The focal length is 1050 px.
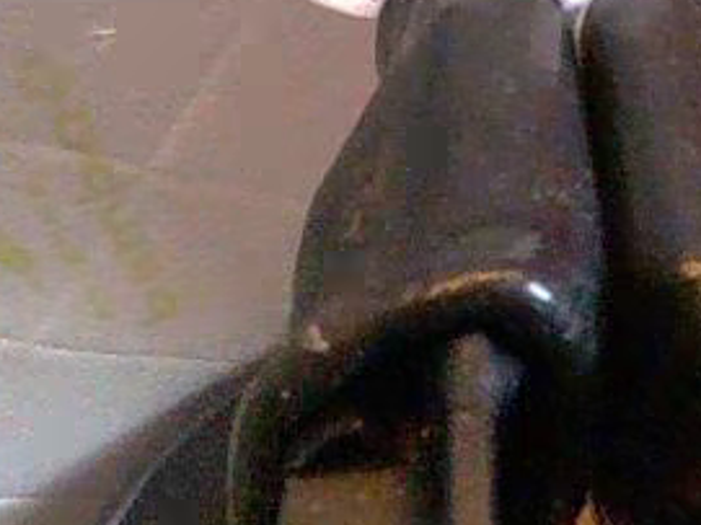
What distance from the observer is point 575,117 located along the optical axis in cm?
6.0

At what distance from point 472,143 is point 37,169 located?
0.356 meters

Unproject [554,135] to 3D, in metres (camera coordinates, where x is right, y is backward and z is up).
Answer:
(0.011, -0.057, 0.007)

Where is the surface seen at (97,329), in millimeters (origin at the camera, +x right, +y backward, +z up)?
(-103, -467, -26)

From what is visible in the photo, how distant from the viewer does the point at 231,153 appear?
41.3 cm

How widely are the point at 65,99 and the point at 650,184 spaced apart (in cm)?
33.9

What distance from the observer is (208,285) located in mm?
467

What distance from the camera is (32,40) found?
0.352 meters

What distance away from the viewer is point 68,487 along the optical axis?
0.546 m

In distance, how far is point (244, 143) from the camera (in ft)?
1.350

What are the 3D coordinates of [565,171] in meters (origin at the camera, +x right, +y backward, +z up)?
(0.012, -0.057, 0.005)

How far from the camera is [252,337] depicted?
1.648 feet

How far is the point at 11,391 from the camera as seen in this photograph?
481 millimetres

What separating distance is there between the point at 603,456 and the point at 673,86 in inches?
0.91

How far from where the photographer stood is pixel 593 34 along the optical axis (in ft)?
0.219
